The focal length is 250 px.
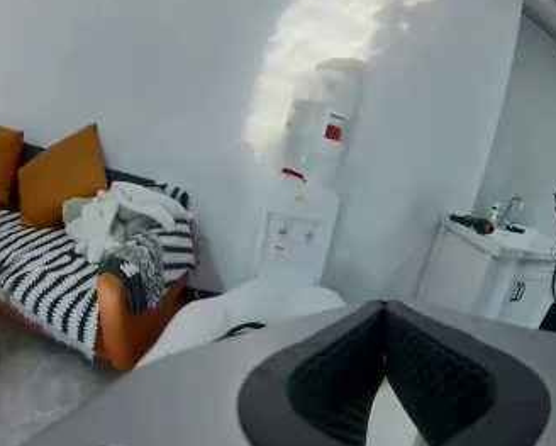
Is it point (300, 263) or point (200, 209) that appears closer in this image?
point (300, 263)

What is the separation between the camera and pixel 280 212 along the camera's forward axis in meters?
1.019

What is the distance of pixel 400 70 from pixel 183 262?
1.378 m

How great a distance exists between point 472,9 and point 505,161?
3.652ft

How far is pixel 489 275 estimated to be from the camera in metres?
0.932

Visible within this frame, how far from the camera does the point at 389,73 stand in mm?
1066

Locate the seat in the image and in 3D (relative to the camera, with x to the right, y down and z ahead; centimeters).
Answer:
(241, 307), at (-13.4, 29.4, 93.9)

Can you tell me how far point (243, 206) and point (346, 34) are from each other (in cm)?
99.9

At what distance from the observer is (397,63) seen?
104.3 cm

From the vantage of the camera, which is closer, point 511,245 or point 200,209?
point 511,245

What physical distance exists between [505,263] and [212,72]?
1.696 metres

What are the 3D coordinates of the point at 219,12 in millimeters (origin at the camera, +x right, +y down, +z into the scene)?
(-357, -958, 1032)

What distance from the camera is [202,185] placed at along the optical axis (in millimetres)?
1313

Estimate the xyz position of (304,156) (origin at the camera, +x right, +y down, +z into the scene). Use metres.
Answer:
(0.096, -0.261, 1.007)

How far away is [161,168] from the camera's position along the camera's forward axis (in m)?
1.296

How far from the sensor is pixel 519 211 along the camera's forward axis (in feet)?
3.875

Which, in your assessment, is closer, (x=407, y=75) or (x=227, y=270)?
(x=407, y=75)

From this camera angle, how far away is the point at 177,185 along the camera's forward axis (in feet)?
4.329
